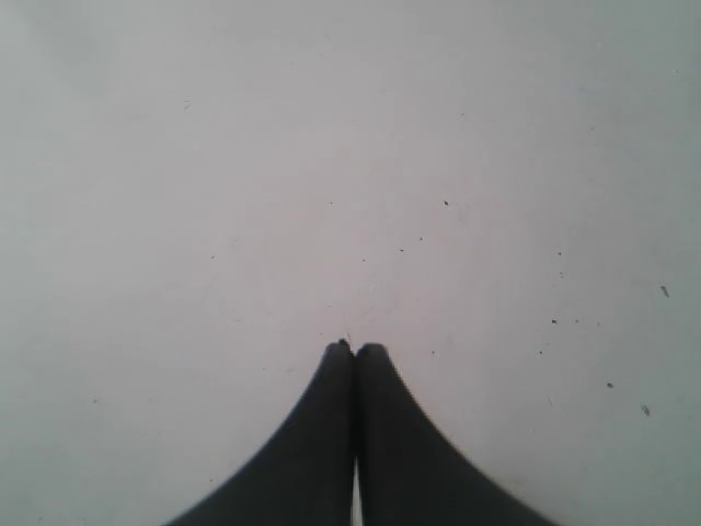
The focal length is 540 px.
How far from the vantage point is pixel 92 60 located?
51.5cm

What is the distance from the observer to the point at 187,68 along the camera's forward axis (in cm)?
50.0

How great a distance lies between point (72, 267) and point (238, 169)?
0.419 feet

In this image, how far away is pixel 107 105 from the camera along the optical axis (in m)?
0.460

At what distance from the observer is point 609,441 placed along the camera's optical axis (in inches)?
9.50

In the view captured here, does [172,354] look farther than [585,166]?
No

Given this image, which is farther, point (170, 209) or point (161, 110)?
point (161, 110)

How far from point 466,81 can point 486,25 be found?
9.7cm

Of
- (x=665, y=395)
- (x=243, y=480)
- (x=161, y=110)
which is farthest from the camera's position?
(x=161, y=110)

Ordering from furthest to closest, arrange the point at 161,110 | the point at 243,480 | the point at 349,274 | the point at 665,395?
the point at 161,110, the point at 349,274, the point at 665,395, the point at 243,480

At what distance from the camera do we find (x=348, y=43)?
0.519m

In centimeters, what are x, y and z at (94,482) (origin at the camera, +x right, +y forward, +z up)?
(-11.3, 24.4, -10.9)

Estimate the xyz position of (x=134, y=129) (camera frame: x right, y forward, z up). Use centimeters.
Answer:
(-17.2, 43.5, 8.7)

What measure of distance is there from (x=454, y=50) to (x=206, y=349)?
1.163ft

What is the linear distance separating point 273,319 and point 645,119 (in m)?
0.311

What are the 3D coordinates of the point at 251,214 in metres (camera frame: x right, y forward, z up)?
(-0.065, 0.362, 0.016)

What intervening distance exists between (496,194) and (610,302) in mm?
101

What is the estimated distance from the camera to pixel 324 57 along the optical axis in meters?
0.504

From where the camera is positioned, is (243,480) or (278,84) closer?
(243,480)

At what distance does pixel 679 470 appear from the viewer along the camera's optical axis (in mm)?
233

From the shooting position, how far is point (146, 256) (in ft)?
1.122

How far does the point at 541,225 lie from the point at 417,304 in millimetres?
99

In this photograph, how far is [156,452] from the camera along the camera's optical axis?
0.250 metres
